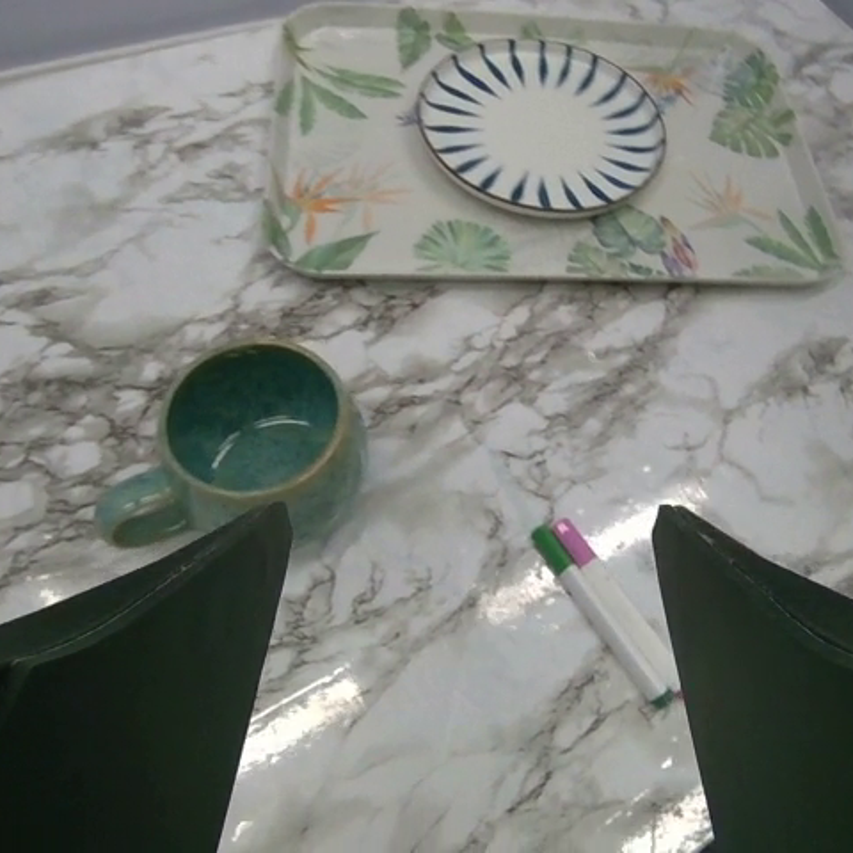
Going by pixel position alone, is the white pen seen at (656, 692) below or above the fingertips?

Below.

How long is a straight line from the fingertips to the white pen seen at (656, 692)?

Around 27.9 centimetres.

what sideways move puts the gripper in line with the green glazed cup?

Left by 13.9 centimetres.

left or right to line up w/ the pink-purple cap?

Right.

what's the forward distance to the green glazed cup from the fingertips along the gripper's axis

Around 19.3 centimetres.

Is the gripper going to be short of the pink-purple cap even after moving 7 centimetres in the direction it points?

Yes.

